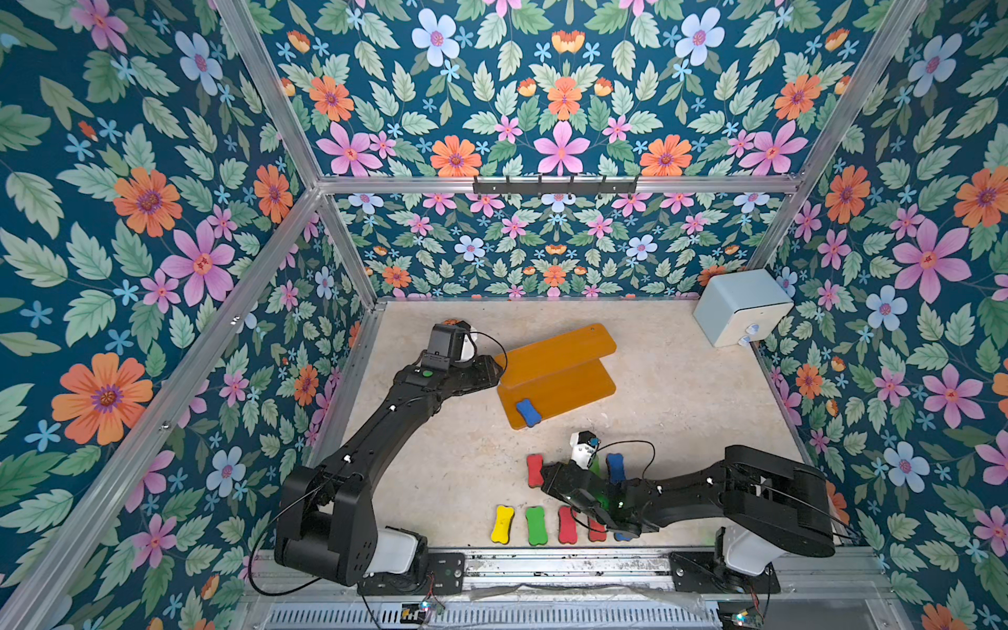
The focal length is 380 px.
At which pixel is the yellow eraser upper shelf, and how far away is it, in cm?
(504, 515), 81.2 cm
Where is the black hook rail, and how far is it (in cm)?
(508, 187), 93.6 cm
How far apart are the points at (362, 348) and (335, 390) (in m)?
0.147
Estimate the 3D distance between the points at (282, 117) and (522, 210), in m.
0.563
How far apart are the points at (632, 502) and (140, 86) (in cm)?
96.9
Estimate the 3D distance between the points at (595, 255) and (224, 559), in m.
1.083
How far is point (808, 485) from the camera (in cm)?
47.4
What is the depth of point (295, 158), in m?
0.888
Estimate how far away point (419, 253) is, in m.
1.133
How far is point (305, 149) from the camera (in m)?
0.887
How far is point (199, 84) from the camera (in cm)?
65.4
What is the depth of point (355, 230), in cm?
106.8
